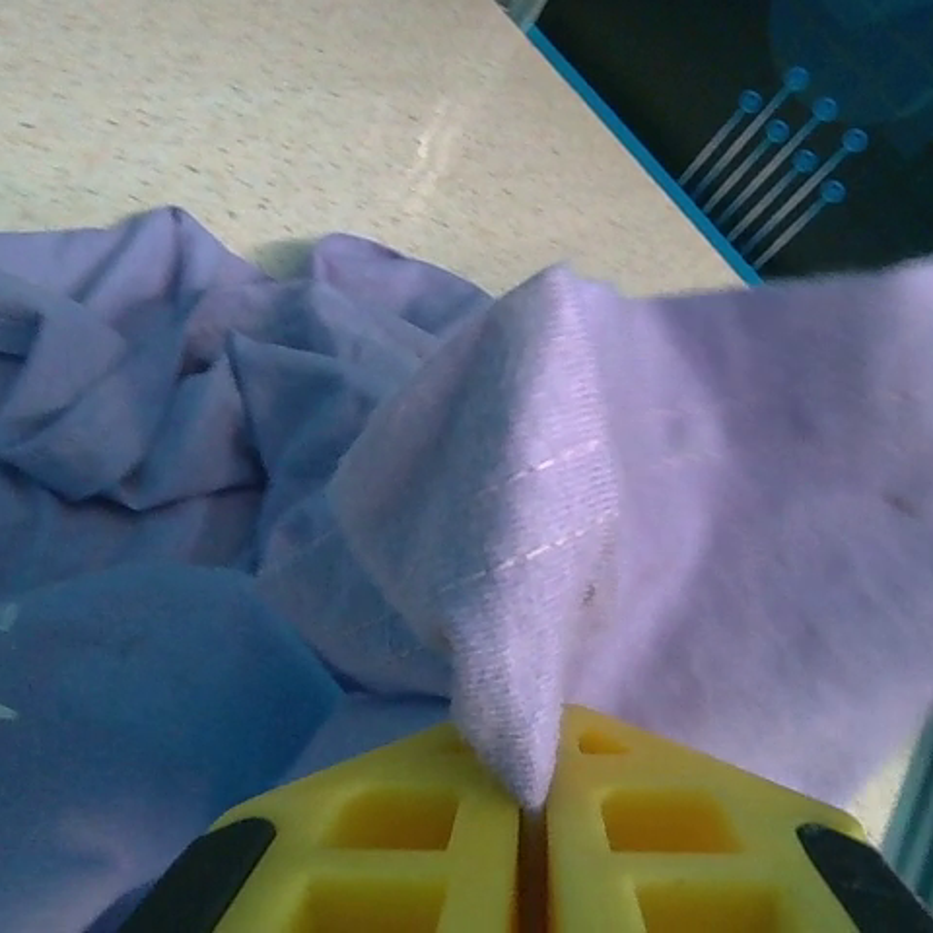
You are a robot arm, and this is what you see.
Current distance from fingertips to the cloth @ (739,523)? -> My estimate: 3.8 centimetres.
